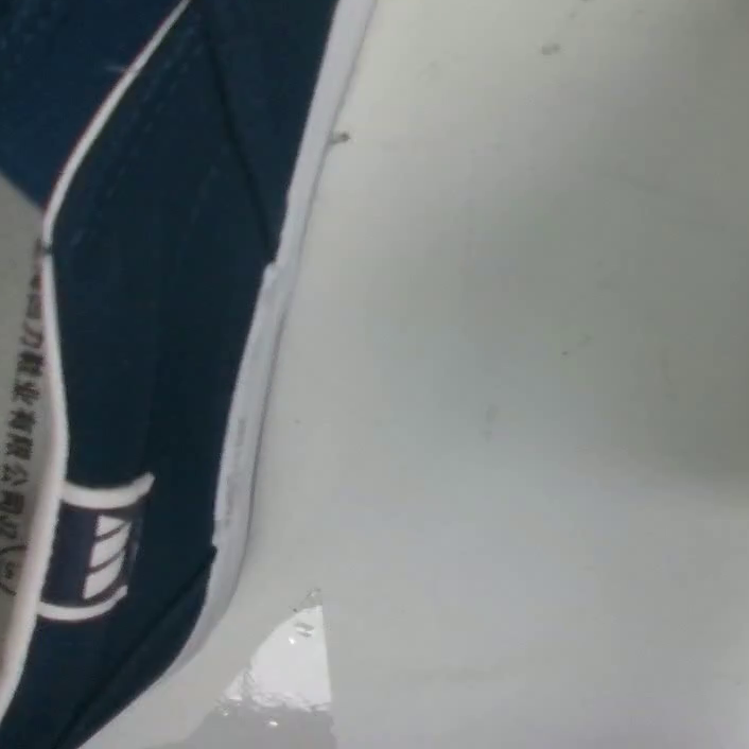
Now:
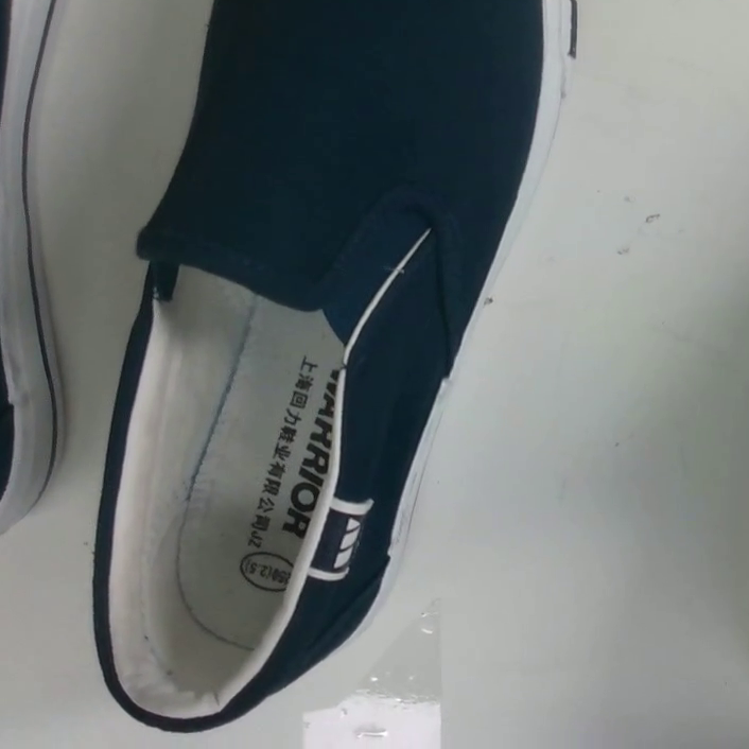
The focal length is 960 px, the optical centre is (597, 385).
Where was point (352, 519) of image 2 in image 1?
[106, 516]
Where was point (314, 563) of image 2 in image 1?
[47, 595]
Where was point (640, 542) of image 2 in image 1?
[601, 488]
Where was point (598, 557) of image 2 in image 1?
[542, 512]
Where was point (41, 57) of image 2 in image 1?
out of view
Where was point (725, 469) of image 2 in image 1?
[721, 377]
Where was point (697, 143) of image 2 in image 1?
out of view
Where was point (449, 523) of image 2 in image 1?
[318, 477]
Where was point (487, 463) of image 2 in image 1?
[366, 386]
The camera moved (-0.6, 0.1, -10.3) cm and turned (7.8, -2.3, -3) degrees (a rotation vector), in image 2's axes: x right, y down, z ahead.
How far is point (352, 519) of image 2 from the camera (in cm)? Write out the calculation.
Same point in image 1: (106, 516)
Lens distortion: small
Without the rotation = (106, 516) rotated by (-7.8, 2.3, 3) degrees = (132, 623)
Shift in x = 132 - 352 = -220 px
Pixels from centre = 132 - 597 = -465 px
Depth = (focal length * move right - pixels from centre * move ahead) / shift = (960 * (-0.6) - (-465) * (-10.3)) / (-220) = (-576 - 4789.5) / (-220) = -5365.5 / (-220) = 24.4 cm
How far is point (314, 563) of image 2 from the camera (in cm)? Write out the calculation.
Same point in image 1: (47, 595)
Lens distortion: small
Without the rotation = (47, 595) rotated by (-7.8, 2.3, 3) degrees = (64, 701)
Shift in x = 64 - 314 = -250 px
Pixels from centre = 64 - 597 = -533 px
Depth = (focal length * move right - pixels from centre * move ahead) / shift = (960 * (-0.6) - (-533) * (-10.3)) / (-250) = (-576 - 5489.9) / (-250) = -6065.9 / (-250) = 24.3 cm
